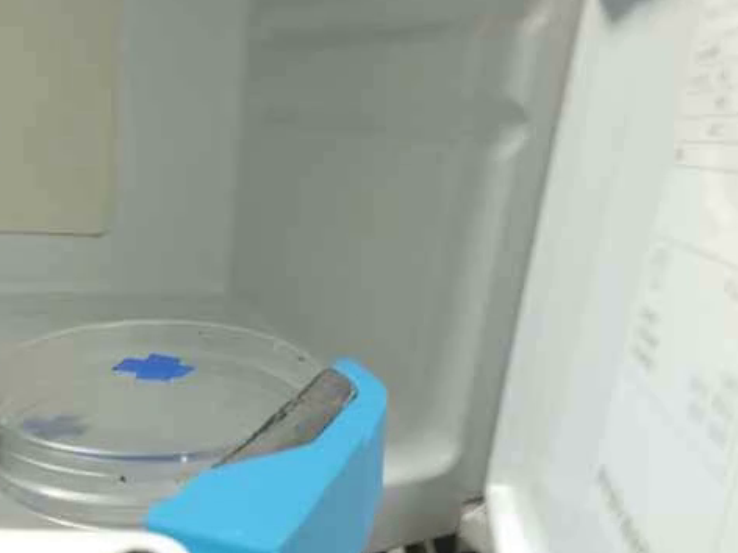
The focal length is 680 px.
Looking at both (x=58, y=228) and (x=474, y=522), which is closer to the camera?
(x=474, y=522)

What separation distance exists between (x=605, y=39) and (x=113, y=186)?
1.153 feet

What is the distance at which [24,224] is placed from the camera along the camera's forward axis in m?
0.450

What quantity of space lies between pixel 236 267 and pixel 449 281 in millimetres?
249

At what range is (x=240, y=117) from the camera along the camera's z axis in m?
0.495

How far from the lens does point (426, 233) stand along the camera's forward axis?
31.0 cm

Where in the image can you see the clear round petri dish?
(82, 408)

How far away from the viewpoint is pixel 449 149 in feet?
0.976

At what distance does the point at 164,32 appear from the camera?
0.464 m

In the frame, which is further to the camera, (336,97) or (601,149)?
(336,97)

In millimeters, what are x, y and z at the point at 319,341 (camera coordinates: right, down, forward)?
(-29, 38, 394)

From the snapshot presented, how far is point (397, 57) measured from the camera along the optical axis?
1.103 feet

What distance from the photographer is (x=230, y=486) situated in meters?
0.080

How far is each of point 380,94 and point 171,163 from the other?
19.8 centimetres

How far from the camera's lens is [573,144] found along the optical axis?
0.775 feet

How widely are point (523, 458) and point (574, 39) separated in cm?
14.8

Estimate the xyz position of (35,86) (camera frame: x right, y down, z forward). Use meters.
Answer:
(-0.211, -0.120, 0.439)

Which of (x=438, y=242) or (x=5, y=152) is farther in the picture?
(x=5, y=152)
